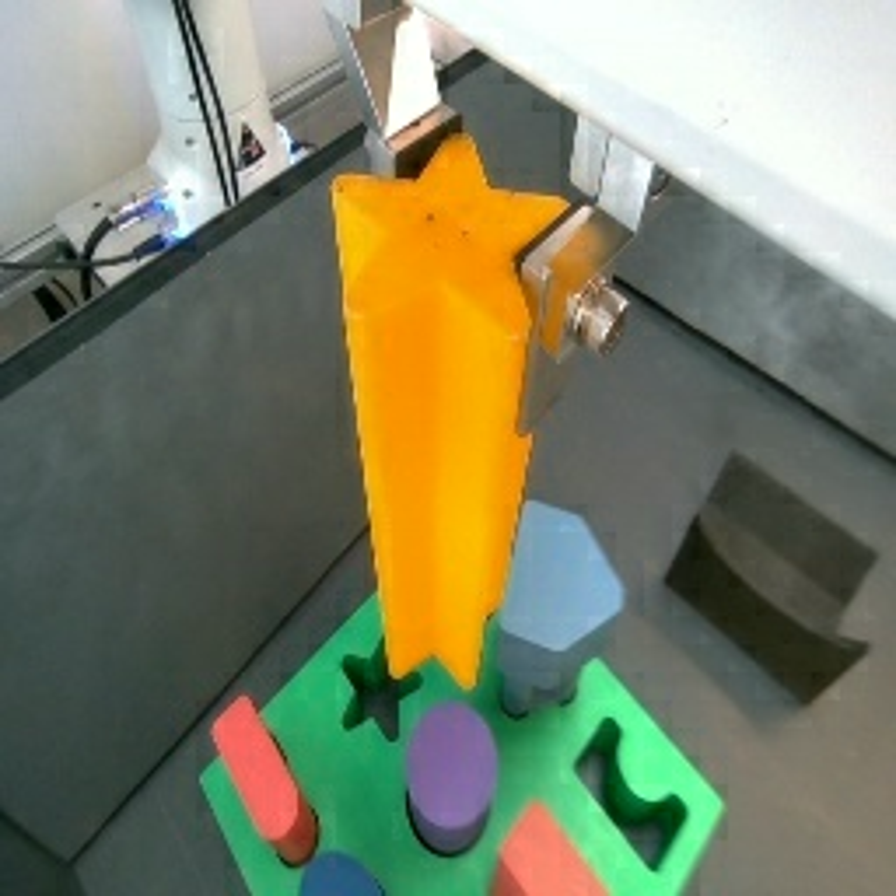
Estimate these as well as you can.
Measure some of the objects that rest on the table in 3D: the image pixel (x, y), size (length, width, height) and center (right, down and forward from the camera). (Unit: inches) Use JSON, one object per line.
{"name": "black curved block", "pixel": [771, 572], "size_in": [4.6, 4.4, 2.5], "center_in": [10.1, 2.6, 17.0]}

